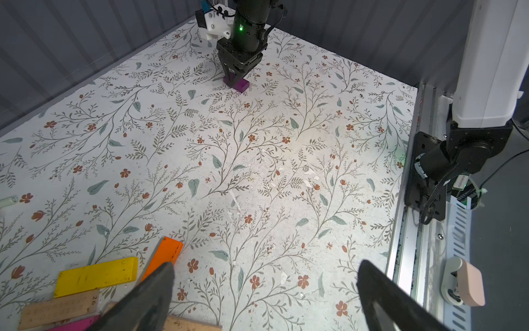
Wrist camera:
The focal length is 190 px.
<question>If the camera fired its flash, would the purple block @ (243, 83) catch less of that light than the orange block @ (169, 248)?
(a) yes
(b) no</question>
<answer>a</answer>
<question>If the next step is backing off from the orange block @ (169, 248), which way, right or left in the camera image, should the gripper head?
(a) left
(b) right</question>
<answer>b</answer>
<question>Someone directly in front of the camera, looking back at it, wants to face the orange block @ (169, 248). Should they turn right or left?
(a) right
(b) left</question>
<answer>a</answer>
